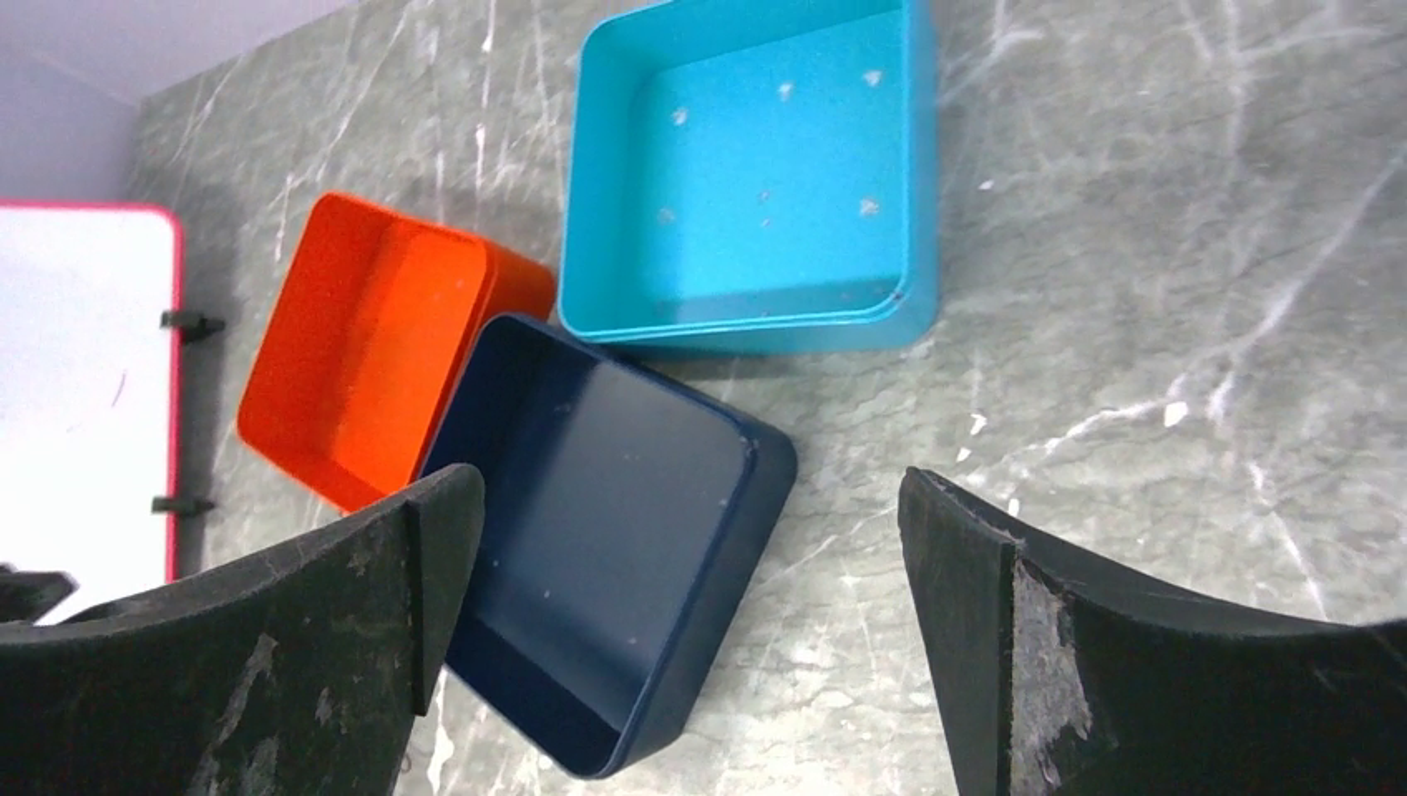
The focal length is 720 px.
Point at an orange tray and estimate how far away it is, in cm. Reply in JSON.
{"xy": [397, 282], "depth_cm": 52.3}
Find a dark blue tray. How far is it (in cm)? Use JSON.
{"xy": [637, 476], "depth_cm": 40.5}
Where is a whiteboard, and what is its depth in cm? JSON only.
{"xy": [90, 257], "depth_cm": 57.9}
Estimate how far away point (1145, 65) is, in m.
0.322
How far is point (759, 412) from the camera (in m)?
0.381
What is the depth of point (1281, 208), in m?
0.291
